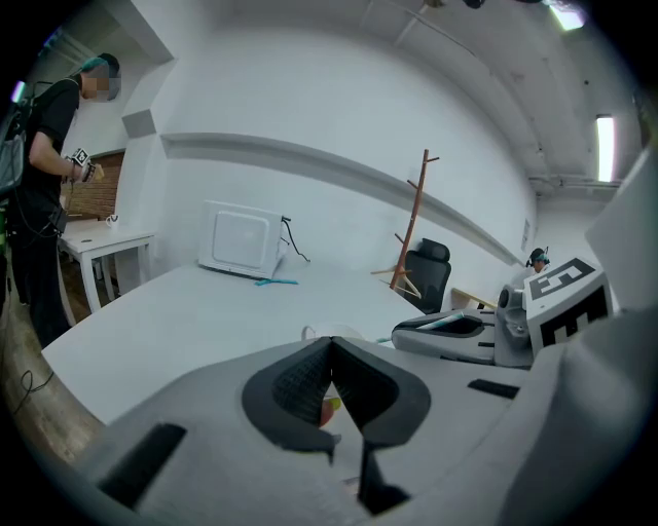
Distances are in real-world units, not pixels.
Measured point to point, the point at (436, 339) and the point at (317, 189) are forty-four inches apart.
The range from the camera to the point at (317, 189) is forty-two inches.
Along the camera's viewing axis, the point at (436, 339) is four inches out.
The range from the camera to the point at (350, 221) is forty-five inches.
